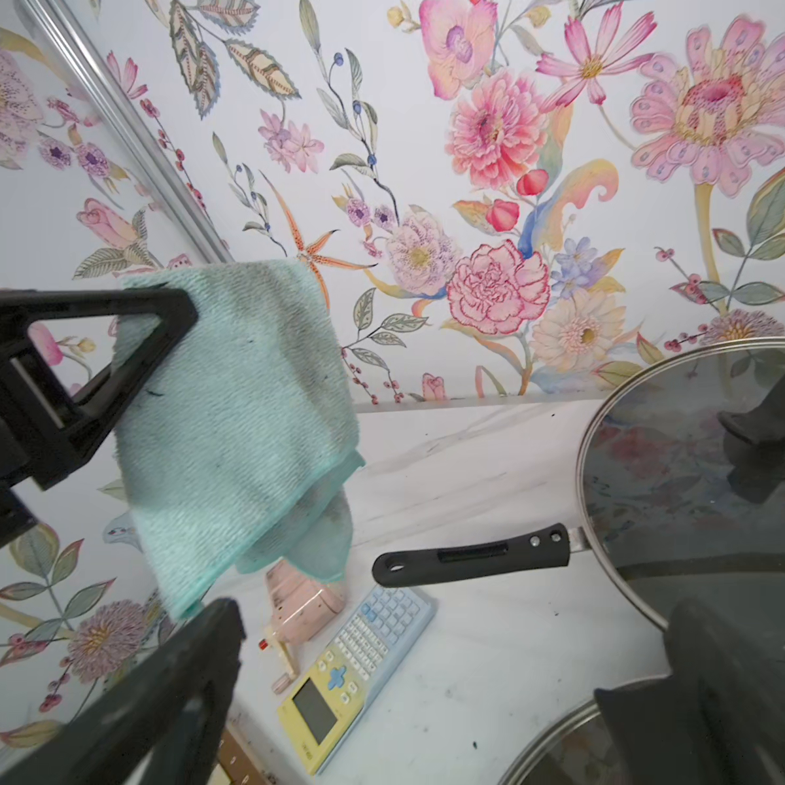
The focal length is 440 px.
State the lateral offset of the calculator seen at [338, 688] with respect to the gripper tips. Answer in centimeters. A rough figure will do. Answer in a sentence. The TCP must translate sideways to align with the calculator seen at [338, 688], by 11cm to the left.
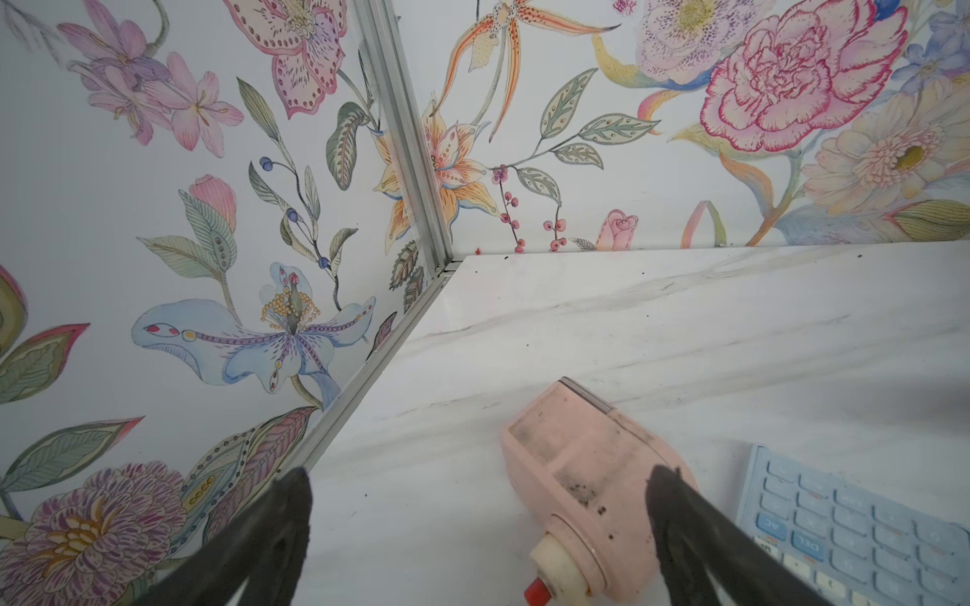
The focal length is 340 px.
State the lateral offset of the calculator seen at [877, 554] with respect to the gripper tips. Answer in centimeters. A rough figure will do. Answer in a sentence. The TCP must translate sideways to align with the calculator seen at [877, 554], by 17cm to the right.
